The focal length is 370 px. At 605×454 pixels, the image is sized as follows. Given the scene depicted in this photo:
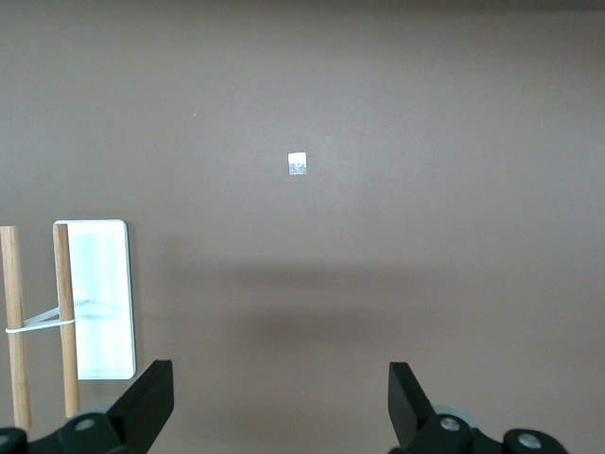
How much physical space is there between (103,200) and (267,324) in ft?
1.00

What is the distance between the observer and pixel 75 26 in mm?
517

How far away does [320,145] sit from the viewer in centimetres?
52.3

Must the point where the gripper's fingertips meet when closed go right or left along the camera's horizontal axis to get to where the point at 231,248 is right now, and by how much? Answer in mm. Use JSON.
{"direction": "left", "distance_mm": 99}

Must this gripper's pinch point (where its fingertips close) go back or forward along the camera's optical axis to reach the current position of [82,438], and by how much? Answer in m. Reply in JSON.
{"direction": "back", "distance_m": 0.067}

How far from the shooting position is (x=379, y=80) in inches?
20.22

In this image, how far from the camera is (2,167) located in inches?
21.14

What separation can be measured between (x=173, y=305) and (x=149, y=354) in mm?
85

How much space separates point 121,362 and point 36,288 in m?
0.17

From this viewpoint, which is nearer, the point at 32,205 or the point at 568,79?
the point at 568,79

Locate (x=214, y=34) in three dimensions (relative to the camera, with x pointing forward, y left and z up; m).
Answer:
(0.514, 0.129, 0.277)

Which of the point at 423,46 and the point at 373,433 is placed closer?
the point at 423,46

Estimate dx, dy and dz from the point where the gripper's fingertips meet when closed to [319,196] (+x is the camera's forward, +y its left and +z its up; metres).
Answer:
(0.365, -0.031, 0.112)

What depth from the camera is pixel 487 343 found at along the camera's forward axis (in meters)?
0.54

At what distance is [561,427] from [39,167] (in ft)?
2.86

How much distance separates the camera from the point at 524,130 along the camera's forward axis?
515 millimetres

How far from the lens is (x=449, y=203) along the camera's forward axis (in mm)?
526

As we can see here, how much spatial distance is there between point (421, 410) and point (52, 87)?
63.3 cm

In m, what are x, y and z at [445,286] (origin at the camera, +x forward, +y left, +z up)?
(0.536, -0.206, -0.081)

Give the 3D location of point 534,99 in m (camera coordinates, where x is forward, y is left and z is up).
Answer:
(0.511, -0.322, 0.185)

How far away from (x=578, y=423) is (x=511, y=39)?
0.57m

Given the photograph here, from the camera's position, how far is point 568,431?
1.803 ft

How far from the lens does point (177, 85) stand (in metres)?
0.52

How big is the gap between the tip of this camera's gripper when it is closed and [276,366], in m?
0.41

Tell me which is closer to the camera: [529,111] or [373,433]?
[529,111]
